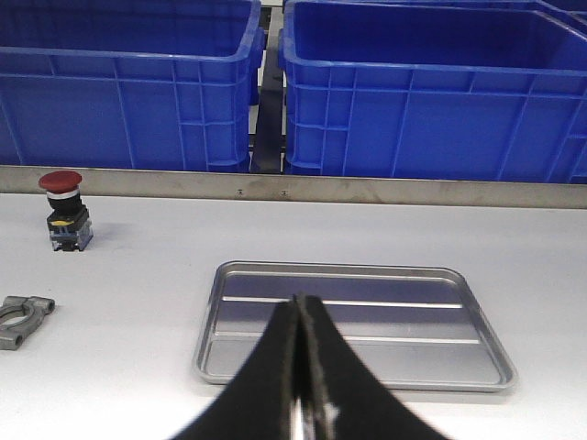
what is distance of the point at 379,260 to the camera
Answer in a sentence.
The point at 379,260 sits 47.7 centimetres from the camera.
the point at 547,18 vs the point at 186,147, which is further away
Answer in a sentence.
Of the pair the point at 547,18 and the point at 186,147, the one farther out is the point at 547,18.
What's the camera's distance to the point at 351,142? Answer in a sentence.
The picture puts the point at 351,142 at a depth of 56.2 centimetres.
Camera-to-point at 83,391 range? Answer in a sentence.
The range from the camera to the point at 83,391 is 31.6 centimetres.
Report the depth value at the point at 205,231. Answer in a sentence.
The picture puts the point at 205,231 at a depth of 51.7 centimetres.
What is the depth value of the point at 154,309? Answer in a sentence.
Relative to the camera, the point at 154,309 sits at a depth of 39.6 centimetres.
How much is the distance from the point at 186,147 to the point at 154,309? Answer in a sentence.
The estimated distance from the point at 154,309 to the point at 186,147 is 23.7 centimetres.
